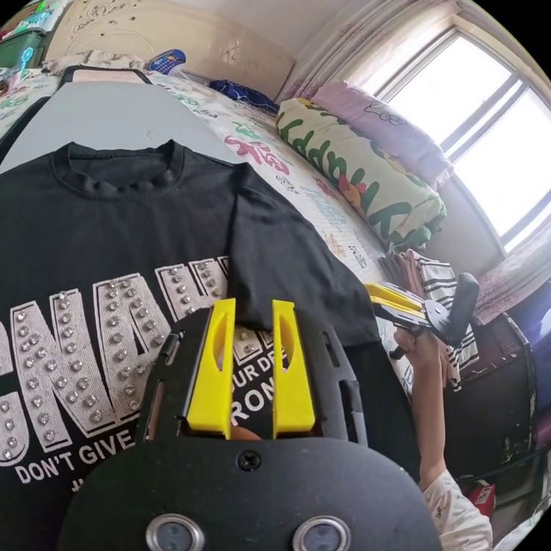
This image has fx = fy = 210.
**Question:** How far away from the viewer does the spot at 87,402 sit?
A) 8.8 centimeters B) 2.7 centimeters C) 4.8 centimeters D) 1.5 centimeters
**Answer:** A) 8.8 centimeters

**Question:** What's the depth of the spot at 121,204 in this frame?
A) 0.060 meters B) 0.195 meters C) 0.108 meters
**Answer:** B) 0.195 meters

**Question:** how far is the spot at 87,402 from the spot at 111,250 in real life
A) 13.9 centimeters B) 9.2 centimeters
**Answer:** A) 13.9 centimeters

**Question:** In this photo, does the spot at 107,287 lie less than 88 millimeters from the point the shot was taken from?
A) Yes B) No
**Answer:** B) No

